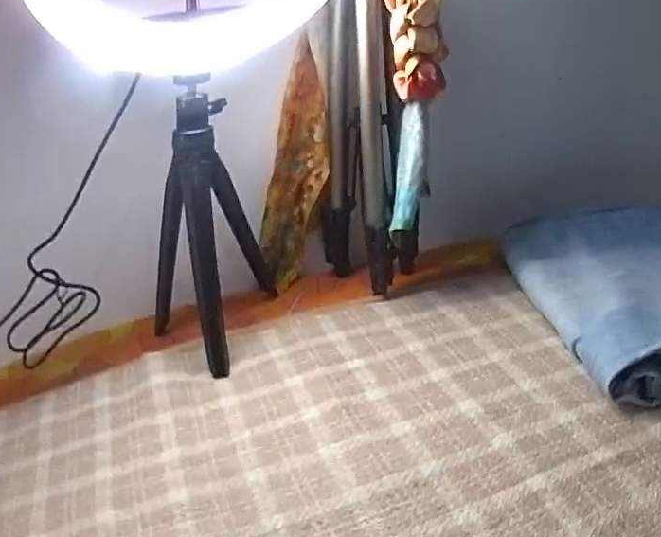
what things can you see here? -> there's a lit lamp on a black tripod, a black cable, a larger set of folded grey legs, some colorful fabric, folded blue denim and a checked beige cloth.
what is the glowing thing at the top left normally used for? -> it's normally used to light up a person or scene for photos and videos.
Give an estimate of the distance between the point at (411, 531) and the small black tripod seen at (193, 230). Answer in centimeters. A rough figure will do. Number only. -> 25
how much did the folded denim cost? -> can't tell from the photo.
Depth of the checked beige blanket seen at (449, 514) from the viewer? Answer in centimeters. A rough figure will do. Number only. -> 27
